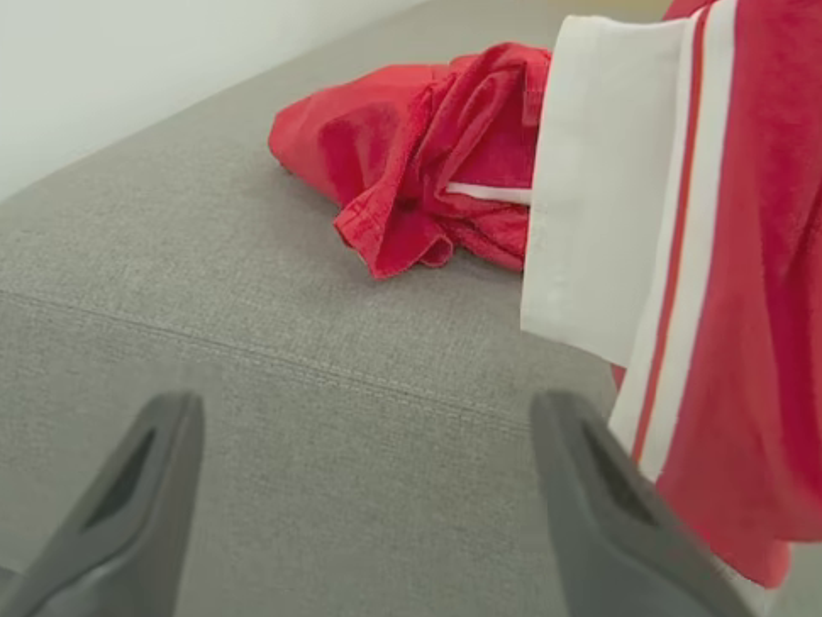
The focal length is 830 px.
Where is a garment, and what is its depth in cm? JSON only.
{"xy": [411, 141], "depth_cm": 42.7}
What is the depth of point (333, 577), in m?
0.450
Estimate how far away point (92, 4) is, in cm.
72.6
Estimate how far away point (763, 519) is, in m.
0.250
